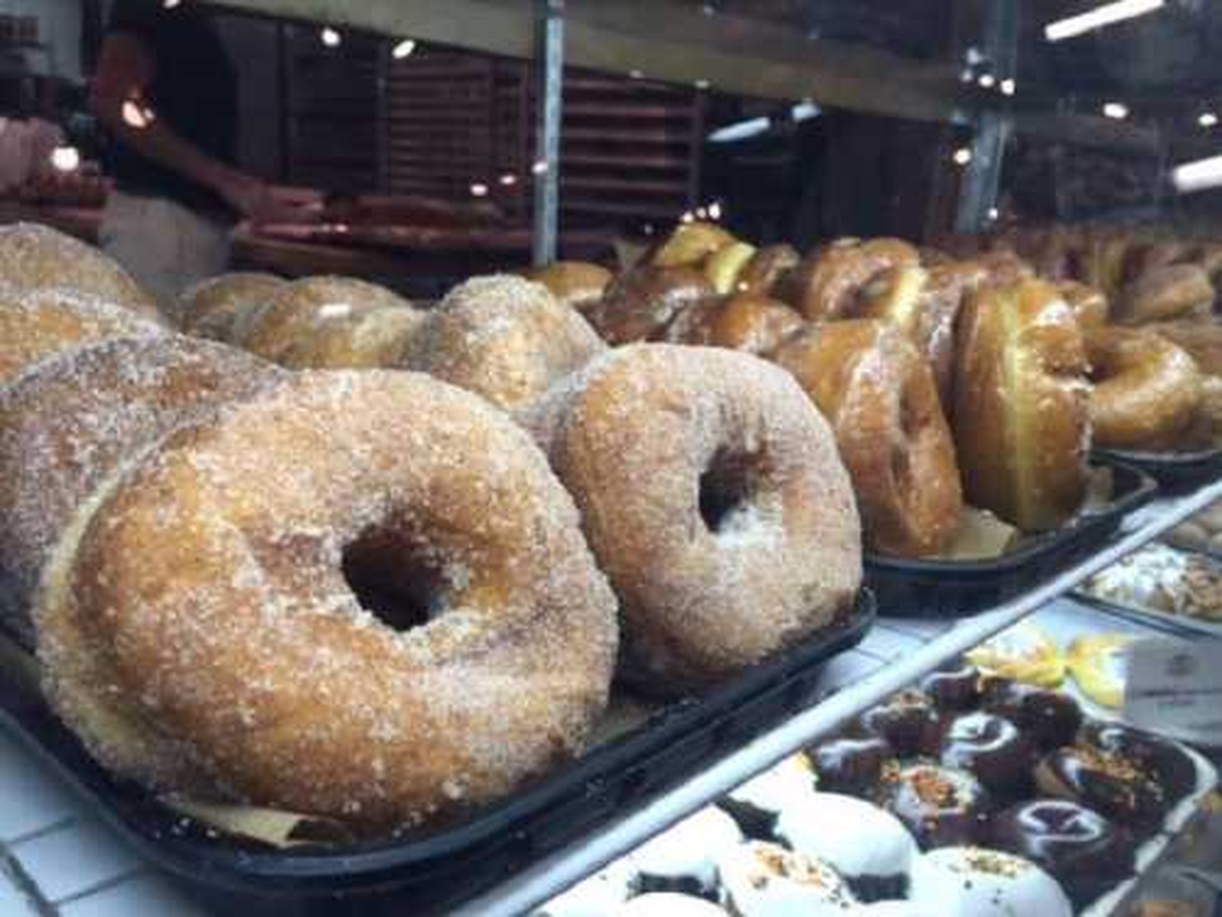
Please determine how far apart the black tray at (1008, 568) and the chocolate pastry at (1066, 844) are.
A. 18 cm
B. 50 cm
C. 30 cm
C. 30 cm
The point at (1206, 478) to the white frosted pastry at (849, 835), how far?
A. 25 cm
B. 71 cm
C. 15 cm
D. 43 cm
A. 25 cm
Let me know the depth of the black tray at (1008, 568).
A. 73 cm
B. 37 cm
A. 73 cm
Which is the more distant of the chocolate pastry at (1066, 844) and the point at (499, 443)?
A. the point at (499, 443)
B. the chocolate pastry at (1066, 844)
B. the chocolate pastry at (1066, 844)
Determine whether the point at (155, 732) or the point at (1206, 478) is closer to the camera.
A. the point at (155, 732)
B. the point at (1206, 478)
A. the point at (155, 732)
Which is nearer to the camera, would you say: the point at (834, 64) or the white frosted pastry at (849, 835)?
A. the point at (834, 64)
B. the white frosted pastry at (849, 835)
B. the white frosted pastry at (849, 835)
